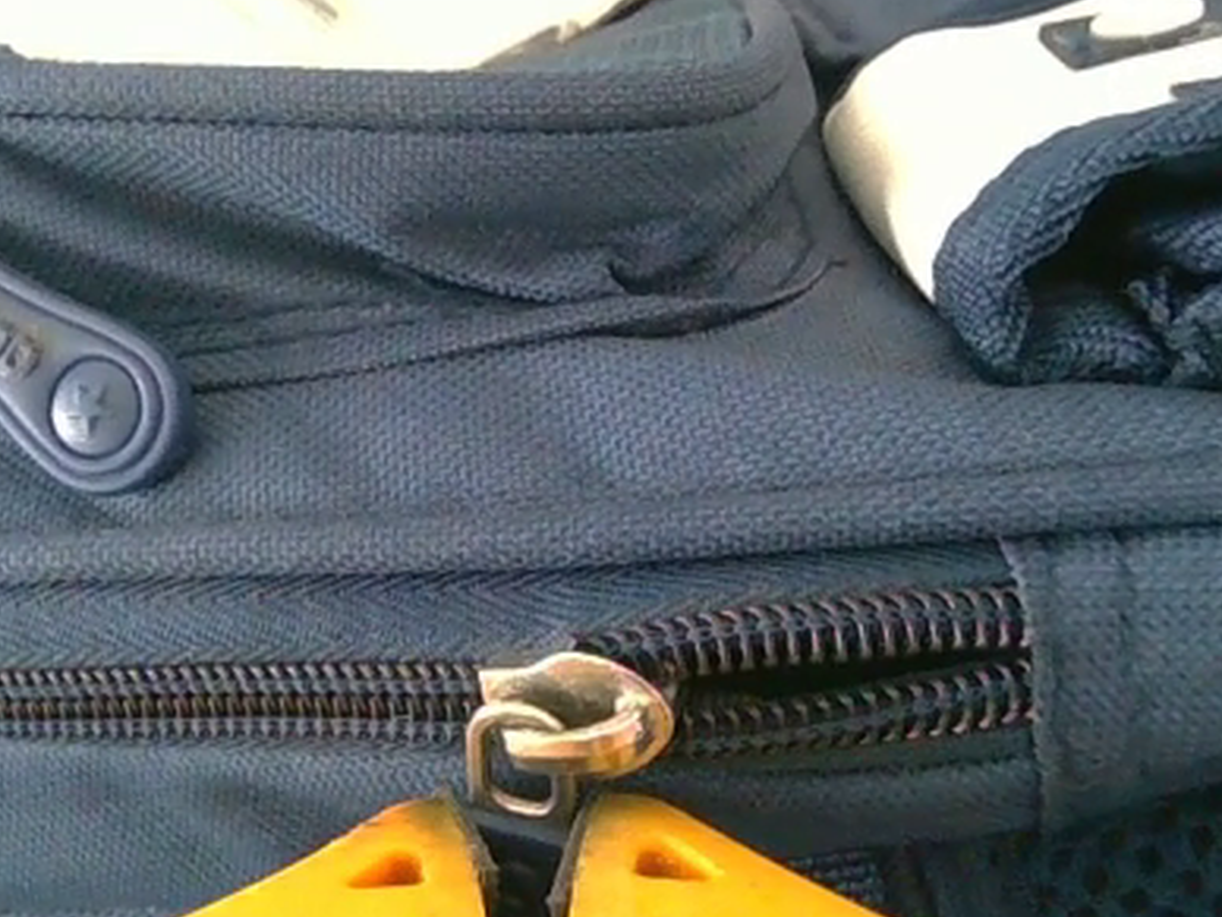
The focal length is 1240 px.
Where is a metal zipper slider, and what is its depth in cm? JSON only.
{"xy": [574, 716], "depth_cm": 9.6}
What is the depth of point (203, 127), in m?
0.108
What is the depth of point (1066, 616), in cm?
10.3
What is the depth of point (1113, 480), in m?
0.104
